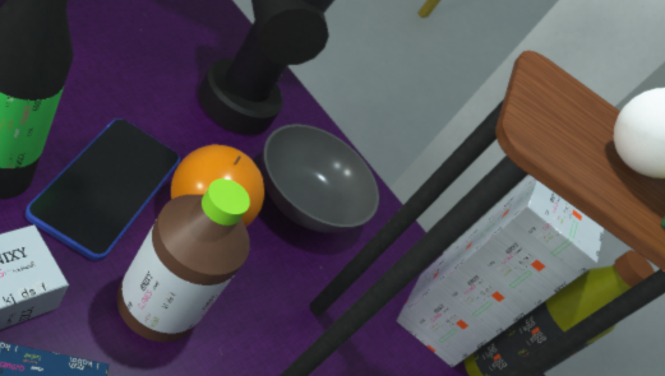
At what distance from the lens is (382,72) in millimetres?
2484

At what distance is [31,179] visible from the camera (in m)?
0.541

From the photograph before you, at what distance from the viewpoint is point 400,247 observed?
740 millimetres

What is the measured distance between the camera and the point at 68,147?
1.955 ft

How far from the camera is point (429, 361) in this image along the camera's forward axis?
2.156ft

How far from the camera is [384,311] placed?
66.8cm

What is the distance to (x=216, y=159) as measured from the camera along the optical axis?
57.3 cm

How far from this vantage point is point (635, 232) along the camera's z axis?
35.2 cm
